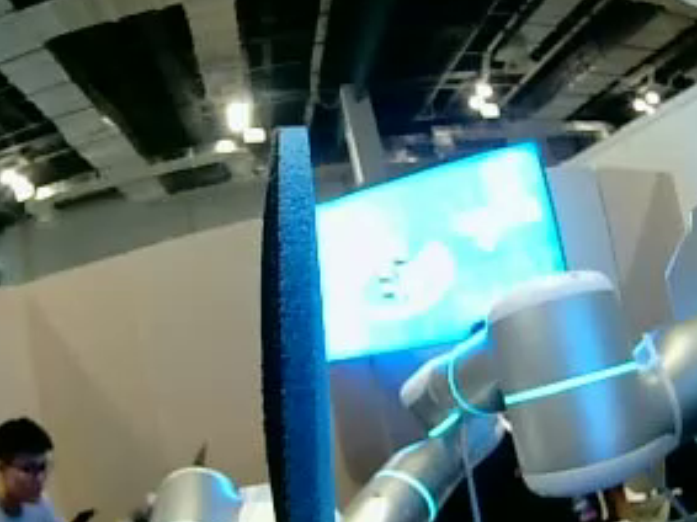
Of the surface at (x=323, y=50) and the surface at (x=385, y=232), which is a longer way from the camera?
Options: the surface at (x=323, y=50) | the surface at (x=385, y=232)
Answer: the surface at (x=323, y=50)
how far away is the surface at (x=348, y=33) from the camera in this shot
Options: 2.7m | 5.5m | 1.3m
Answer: 5.5m
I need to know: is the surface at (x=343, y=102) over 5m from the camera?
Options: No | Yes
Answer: Yes
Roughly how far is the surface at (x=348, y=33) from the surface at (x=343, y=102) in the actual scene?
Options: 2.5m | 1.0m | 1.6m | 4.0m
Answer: 1.0m
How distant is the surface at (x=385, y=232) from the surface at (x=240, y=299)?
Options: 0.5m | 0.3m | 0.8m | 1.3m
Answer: 0.8m
